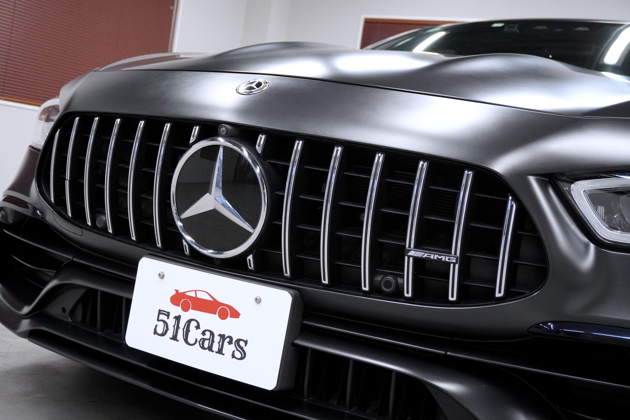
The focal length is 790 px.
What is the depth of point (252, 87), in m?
1.38
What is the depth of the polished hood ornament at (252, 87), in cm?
138.2
